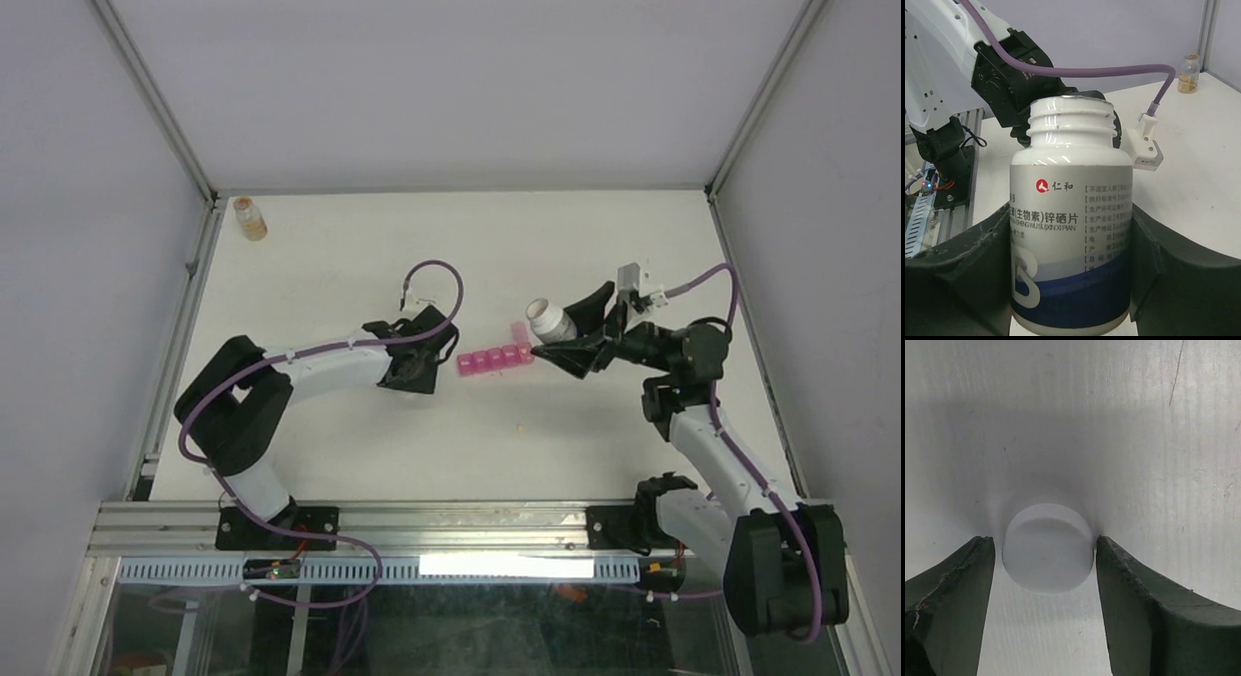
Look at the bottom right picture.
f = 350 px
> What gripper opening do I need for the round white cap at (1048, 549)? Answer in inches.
around 1.4 in
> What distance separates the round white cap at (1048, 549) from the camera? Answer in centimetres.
around 14.0 cm
